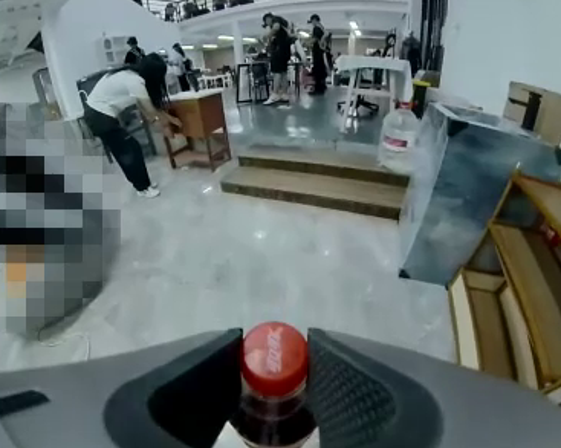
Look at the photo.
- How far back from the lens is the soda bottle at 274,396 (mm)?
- Depth: 92 mm.
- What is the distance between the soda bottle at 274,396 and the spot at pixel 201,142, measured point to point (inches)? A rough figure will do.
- Just about 110 in.
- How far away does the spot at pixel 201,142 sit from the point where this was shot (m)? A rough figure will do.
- The spot at pixel 201,142 sits about 2.52 m away.
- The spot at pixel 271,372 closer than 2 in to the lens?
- Nope.
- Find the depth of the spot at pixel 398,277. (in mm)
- Approximately 1170 mm.
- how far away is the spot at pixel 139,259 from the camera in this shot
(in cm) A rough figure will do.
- The camera is 137 cm from the spot at pixel 139,259.
